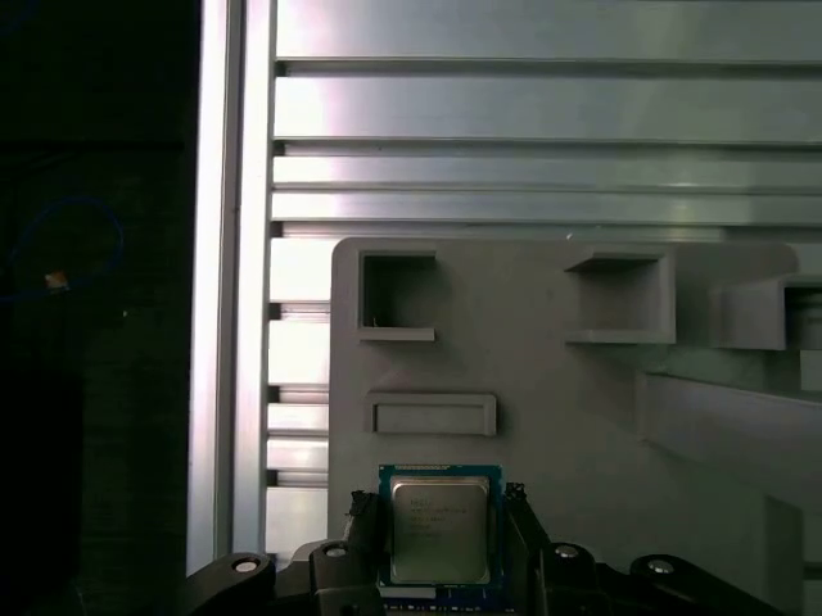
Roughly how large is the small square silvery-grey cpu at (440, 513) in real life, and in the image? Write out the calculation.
Actual span ≈ 3.1 cm
Opposite edges: (440, 476), (440, 583)
Span in pixels = 583 − 476 = 107 px
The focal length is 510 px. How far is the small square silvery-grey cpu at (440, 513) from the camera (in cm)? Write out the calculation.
Depth = focal length × actual span / span in pixels = 510 × 3.1 / 107 = 14.8 cm
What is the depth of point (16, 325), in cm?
110.6
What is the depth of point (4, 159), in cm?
110.4
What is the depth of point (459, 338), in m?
0.236
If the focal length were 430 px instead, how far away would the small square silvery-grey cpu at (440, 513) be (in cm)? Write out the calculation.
Depth = focal length × actual span / span in pixels = 430 × 3.1 / 107 = 12.5 cm
